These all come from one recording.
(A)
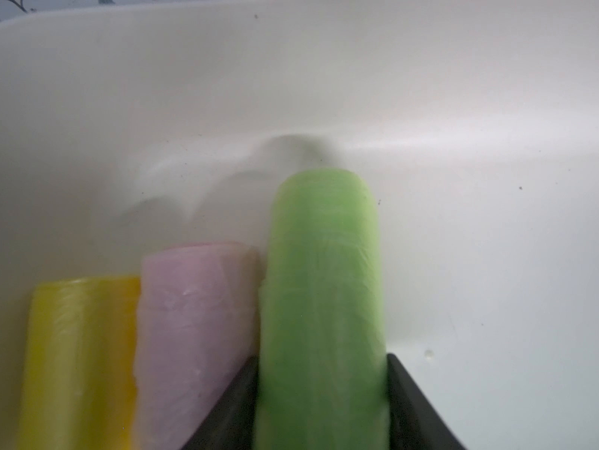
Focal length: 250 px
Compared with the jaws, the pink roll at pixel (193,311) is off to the left.
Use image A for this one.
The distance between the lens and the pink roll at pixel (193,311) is 0.091 m.
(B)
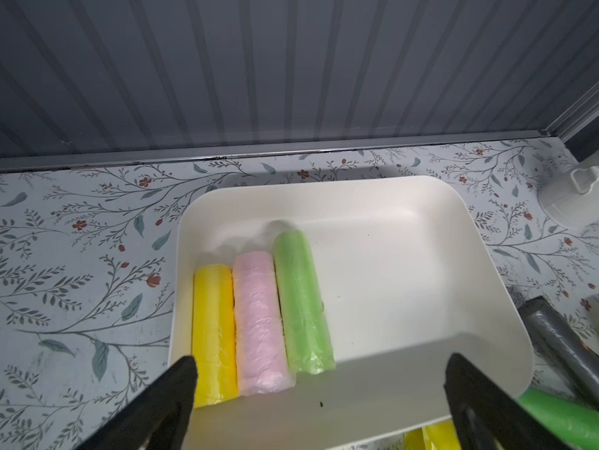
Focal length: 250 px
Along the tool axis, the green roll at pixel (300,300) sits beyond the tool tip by 0.151 m.
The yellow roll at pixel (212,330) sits 0.200 m from the gripper's fingertips.
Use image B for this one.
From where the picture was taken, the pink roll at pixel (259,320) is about 0.264 m away.
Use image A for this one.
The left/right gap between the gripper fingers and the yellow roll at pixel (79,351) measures 0.088 m left.
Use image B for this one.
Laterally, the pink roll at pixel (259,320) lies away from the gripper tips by 0.062 m left.
